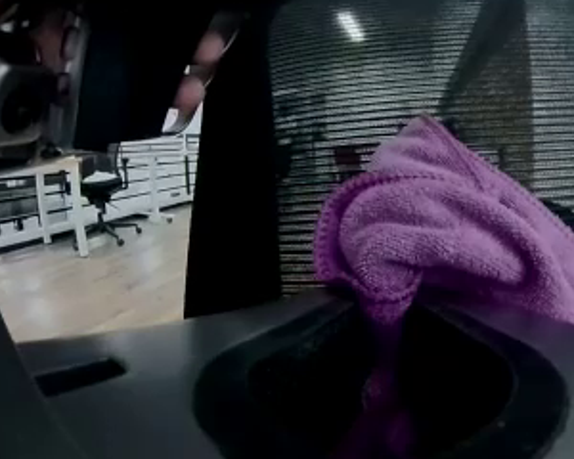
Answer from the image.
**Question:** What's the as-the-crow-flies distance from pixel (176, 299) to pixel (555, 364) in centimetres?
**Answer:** 194.3cm

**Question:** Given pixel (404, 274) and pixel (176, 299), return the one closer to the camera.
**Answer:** Pixel (404, 274)

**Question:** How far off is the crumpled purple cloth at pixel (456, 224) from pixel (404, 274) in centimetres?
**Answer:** 2.4cm

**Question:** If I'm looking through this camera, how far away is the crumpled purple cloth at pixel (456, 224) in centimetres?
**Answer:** 8.7cm

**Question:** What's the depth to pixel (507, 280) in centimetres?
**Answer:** 7.9cm

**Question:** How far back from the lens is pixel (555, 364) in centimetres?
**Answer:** 4.7cm

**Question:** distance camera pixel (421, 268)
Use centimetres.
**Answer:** 8.9cm

